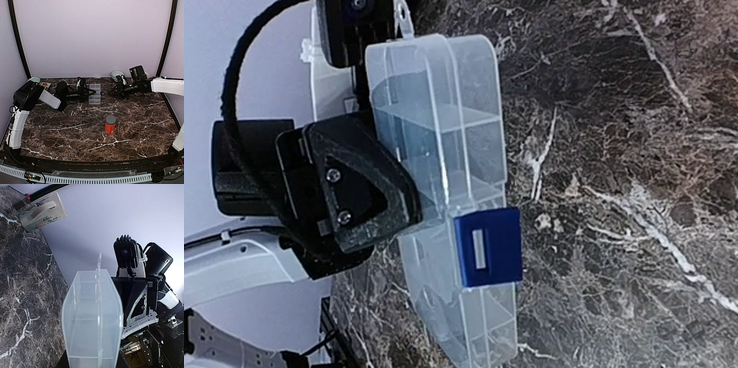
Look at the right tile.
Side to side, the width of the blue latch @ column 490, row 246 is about 0.8 in.
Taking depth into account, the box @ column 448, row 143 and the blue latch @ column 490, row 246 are 1.3 in apart.
